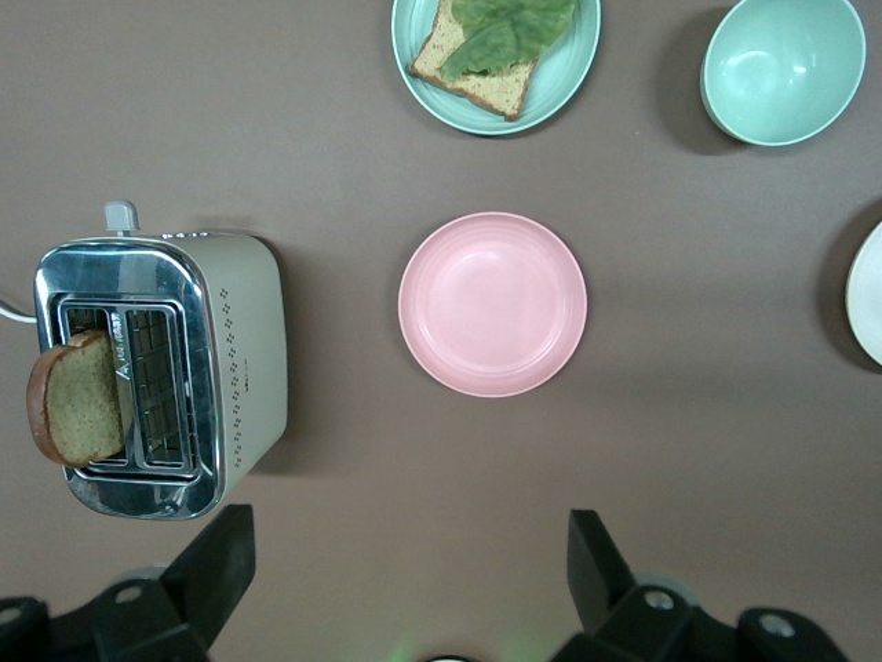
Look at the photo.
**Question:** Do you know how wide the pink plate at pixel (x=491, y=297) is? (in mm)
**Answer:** 200 millimetres, roughly.

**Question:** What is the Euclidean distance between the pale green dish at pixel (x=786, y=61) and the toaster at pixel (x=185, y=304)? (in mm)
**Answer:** Around 583 millimetres.

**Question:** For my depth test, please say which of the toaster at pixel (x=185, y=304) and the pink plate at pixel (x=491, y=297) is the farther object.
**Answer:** The pink plate is more distant.

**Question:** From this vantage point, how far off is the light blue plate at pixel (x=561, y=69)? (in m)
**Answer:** It's roughly 0.517 metres from the lens.

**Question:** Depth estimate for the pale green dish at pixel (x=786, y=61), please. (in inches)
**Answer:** Roughly 19.6 inches.

